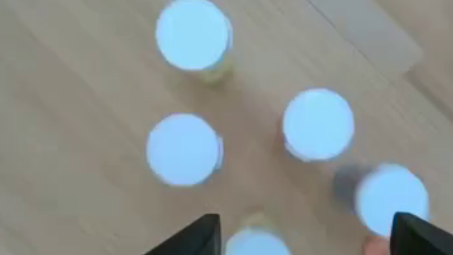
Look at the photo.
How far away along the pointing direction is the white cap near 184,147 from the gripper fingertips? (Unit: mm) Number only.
49
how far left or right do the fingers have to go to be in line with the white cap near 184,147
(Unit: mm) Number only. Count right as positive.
-41
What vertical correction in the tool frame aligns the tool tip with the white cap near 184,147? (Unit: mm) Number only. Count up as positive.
6
